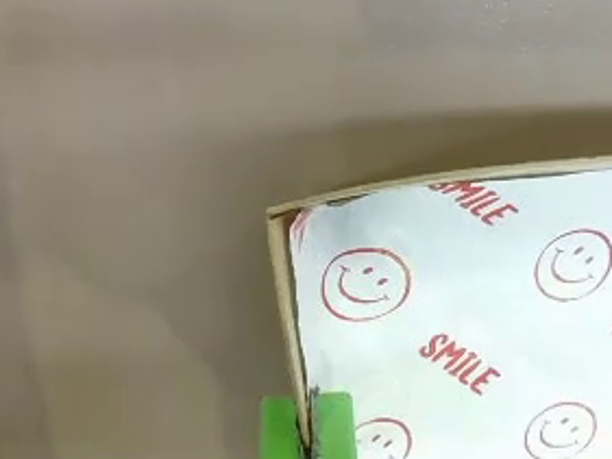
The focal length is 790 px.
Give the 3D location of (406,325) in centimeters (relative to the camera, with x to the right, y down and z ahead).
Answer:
(2.1, 2.0, 16.6)

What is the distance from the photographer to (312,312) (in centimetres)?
16.4

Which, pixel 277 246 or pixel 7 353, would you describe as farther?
pixel 7 353

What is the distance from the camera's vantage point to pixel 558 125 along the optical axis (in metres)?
0.16

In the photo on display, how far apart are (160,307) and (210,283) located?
13 mm

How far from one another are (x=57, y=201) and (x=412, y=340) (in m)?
0.08

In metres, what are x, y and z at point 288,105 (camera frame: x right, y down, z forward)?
(-0.003, -0.024, 0.154)

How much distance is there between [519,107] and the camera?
155mm

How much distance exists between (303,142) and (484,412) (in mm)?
75

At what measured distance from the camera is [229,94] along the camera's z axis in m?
0.15

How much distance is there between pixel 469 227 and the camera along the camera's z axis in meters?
0.16

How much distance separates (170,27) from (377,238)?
0.06 m

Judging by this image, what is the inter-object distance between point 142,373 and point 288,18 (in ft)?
0.28

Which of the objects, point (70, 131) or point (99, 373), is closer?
point (70, 131)

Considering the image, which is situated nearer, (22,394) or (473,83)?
(473,83)

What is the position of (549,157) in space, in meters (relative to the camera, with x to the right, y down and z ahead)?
(0.051, -0.015, 0.159)

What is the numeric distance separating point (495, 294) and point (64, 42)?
0.10 metres

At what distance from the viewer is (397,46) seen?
0.15 metres

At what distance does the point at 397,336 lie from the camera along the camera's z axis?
167 millimetres

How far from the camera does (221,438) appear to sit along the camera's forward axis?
7.13 inches

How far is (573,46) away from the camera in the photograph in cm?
15.1
